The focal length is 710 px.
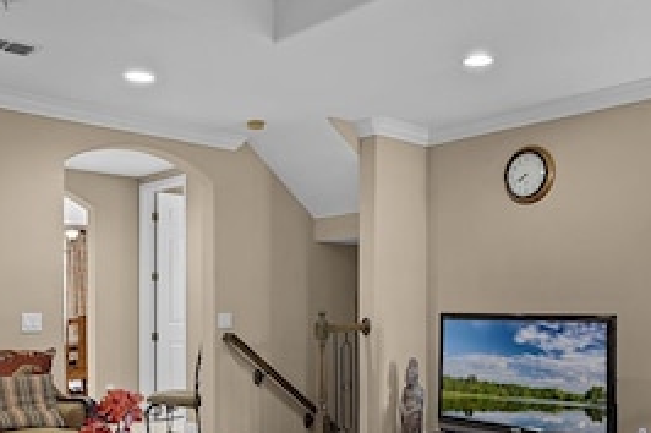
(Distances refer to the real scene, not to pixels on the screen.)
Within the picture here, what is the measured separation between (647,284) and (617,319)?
0.90 ft

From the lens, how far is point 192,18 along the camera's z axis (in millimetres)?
3475

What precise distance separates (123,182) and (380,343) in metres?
3.77

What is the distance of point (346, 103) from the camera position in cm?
489

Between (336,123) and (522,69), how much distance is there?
1.56m

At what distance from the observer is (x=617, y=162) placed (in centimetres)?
450

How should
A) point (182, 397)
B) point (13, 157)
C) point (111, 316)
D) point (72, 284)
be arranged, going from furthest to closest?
point (72, 284) > point (111, 316) > point (182, 397) > point (13, 157)

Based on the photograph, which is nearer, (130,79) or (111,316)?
(130,79)

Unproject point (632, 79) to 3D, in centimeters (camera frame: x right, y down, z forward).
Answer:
(184, -80, 432)

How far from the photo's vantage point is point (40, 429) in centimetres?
377

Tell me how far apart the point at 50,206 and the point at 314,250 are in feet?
7.80

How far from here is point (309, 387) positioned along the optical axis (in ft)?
20.4

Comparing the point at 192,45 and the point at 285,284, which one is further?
the point at 285,284

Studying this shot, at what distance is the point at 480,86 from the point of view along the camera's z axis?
14.7ft

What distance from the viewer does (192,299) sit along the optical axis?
235 inches

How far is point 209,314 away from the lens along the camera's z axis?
5.72m

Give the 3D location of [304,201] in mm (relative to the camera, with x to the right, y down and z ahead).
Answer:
(-177, -100, 6317)

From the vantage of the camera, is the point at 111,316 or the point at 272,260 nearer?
the point at 272,260

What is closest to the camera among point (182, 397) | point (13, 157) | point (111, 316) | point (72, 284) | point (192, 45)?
point (192, 45)

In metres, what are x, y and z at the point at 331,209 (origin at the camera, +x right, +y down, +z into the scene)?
(0.06, -0.04, 6.21)

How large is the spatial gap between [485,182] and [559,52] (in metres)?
1.47

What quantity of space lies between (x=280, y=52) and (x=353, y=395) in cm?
343

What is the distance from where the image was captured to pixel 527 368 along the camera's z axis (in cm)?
429
